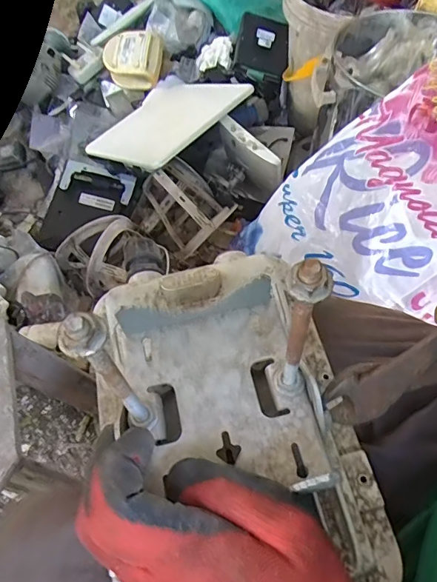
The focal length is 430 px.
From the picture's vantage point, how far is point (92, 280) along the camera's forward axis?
0.834 meters

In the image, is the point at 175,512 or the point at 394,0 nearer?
the point at 175,512

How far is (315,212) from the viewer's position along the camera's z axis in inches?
24.57

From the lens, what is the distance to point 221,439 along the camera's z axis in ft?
0.780

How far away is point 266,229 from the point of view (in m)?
0.718

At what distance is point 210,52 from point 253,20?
5.03 inches

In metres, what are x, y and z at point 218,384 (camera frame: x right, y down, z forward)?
(0.000, 0.056, 0.255)

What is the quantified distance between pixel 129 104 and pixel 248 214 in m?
0.430

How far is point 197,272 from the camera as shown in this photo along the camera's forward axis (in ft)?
1.121

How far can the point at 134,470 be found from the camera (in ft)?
0.622

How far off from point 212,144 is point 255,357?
91.5cm

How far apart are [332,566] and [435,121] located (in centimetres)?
46.3

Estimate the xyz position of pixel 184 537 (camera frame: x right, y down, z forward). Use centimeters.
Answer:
(-1.4, 10.0, 17.5)

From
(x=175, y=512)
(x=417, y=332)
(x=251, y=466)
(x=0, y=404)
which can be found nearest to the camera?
(x=175, y=512)

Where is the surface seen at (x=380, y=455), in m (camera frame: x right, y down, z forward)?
(0.112, 0.114, 0.298)

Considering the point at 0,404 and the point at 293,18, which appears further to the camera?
the point at 293,18

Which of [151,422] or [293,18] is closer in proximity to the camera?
[151,422]

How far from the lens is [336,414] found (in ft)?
0.824

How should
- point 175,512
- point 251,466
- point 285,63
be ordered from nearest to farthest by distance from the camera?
point 175,512
point 251,466
point 285,63

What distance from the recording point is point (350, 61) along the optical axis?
28.15 inches

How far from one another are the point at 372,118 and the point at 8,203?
914 mm

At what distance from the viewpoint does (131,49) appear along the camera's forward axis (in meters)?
1.045

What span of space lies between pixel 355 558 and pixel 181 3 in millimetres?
1232
